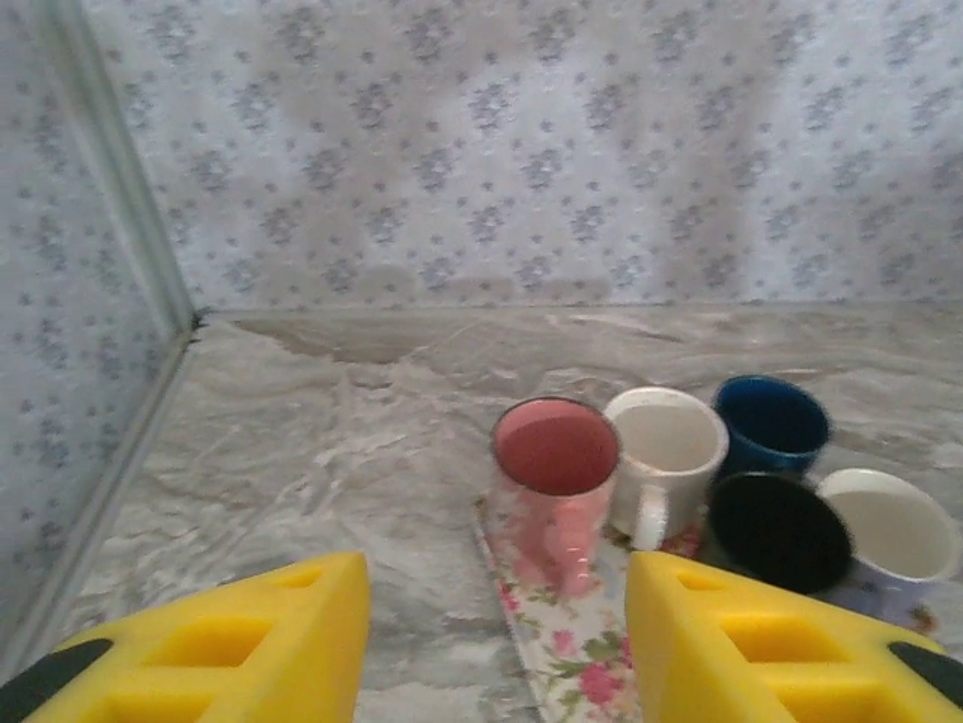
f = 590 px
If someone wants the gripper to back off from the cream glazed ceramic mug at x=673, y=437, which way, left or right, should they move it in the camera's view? Left
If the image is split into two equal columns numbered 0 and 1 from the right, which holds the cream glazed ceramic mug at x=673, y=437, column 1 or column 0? Column 0
